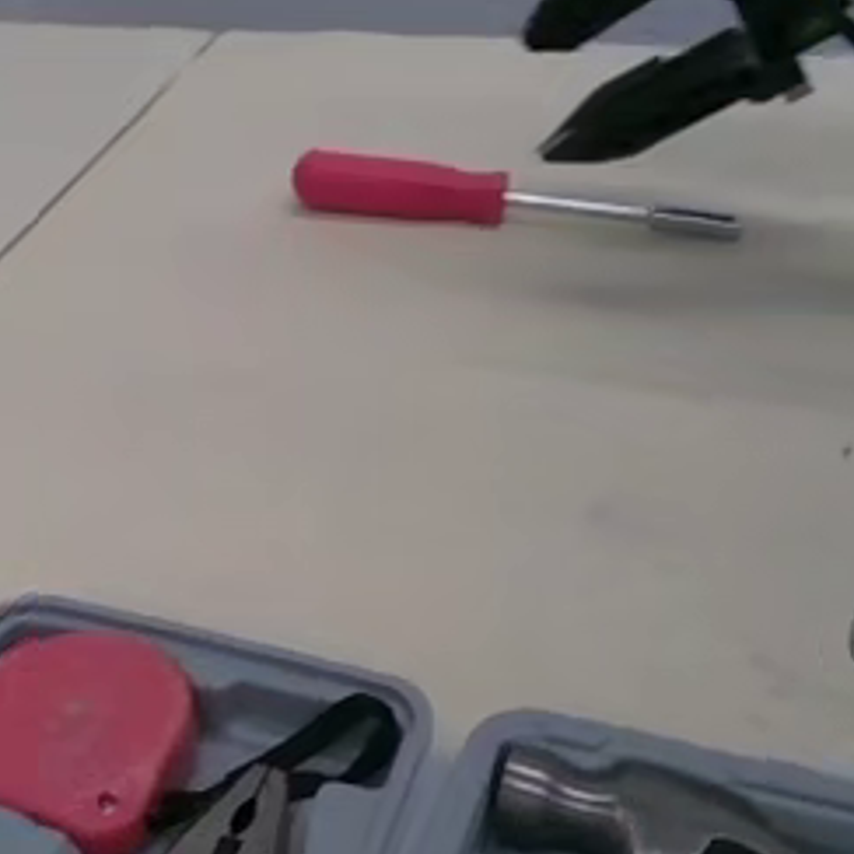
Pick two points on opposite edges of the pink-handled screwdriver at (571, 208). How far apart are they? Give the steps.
Physical size: about 16.8 cm
Opposite edges: (294, 177), (739, 227)
Size in pixels = sqrt((739 - 294)^2 + (227 - 177)^2) = 448 px
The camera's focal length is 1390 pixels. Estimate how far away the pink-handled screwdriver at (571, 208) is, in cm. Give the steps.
Depth = focal length * physical size / size in pixels = 1390 * 16.8 / 448 = 52.1 cm
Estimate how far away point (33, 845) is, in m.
0.293
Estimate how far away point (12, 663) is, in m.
0.331
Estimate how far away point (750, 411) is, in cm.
41.9
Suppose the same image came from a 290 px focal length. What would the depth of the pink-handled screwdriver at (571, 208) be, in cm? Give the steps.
Depth = focal length * physical size / size in pixels = 290 * 16.8 / 448 = 10.9 cm
